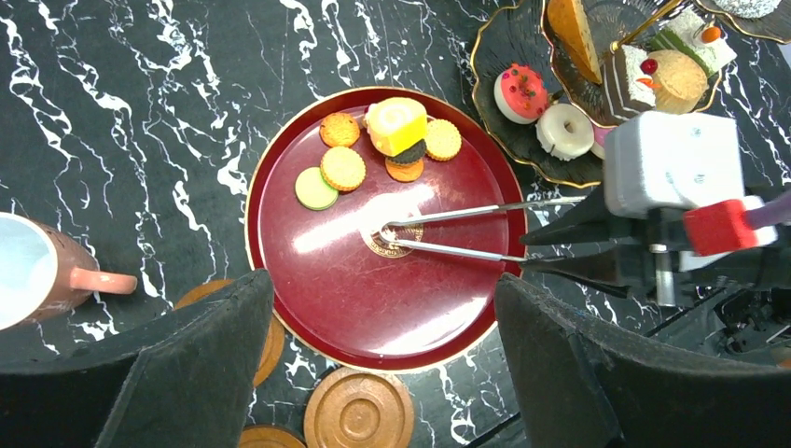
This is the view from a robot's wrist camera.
Query: Suppose a toss meant for the round yellow biscuit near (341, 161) hit the pinkish cup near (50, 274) instead. Did it go wide to the right or left of the target, as seen by the camera?
Result: left
Query: For the pinkish cup to come early in a sideways sweep across the picture, which side should the sweep start on, right or left?
Result: left
Query: With y pointing up, when moving the mouse from the yellow cake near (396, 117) to the pinkish cup, is the vertical offset negative or positive?
Result: negative
Query: Trimming the picture strip by strip from its top, does the pinkish cup survive longer than the yellow cake?
Result: yes
Query: In a depth map where nearer surfaces are rendered brighter, which of the round yellow biscuit or the pinkish cup would appear brighter?
Result: the pinkish cup
